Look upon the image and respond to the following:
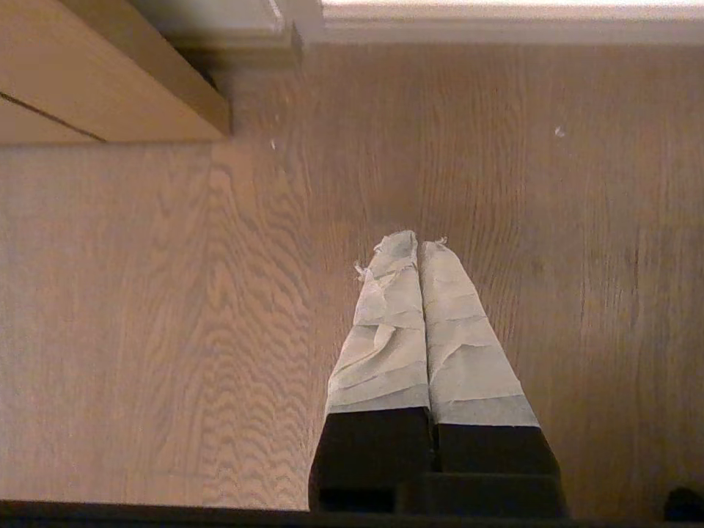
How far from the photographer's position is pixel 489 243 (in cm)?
56.0

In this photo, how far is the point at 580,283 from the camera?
0.550 meters

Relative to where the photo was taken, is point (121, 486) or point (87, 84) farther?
point (121, 486)

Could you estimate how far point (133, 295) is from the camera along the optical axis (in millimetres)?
592

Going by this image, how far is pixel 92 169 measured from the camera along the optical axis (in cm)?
60.0

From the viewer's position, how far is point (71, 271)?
0.600 meters

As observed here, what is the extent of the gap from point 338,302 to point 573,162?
0.324m

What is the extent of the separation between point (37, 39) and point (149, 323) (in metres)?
0.347

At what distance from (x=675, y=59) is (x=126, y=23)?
582mm

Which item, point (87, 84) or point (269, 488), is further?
point (269, 488)

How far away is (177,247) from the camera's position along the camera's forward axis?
58.9cm

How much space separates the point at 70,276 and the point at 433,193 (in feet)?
1.506

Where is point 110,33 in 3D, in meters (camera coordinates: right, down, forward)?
(-0.164, -0.157, 0.330)

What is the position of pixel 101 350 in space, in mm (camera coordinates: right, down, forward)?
(-308, 107, 594)

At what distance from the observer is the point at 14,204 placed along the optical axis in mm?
607

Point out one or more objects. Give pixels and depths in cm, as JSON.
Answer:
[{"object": "wooden block", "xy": [67, 81], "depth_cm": 39.7}]

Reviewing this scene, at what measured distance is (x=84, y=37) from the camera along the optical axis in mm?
324
